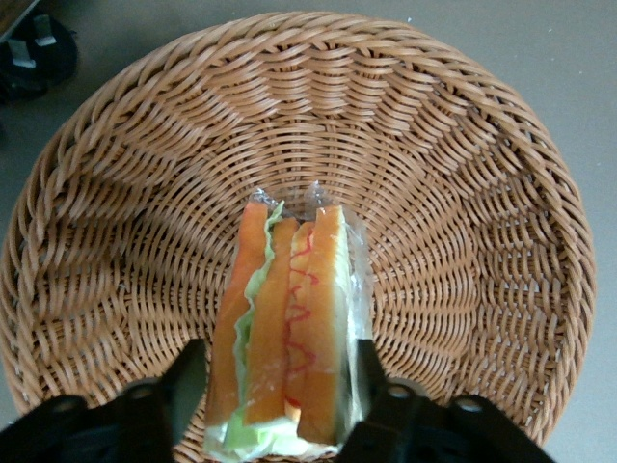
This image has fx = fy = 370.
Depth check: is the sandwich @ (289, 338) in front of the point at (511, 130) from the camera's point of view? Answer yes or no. Yes
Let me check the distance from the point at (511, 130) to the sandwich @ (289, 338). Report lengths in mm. 139 millimeters
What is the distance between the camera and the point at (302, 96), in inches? 7.6 inches
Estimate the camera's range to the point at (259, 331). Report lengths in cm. 13.1 centimeters
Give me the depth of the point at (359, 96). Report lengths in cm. 19.2 centimeters
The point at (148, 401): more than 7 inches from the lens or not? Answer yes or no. No
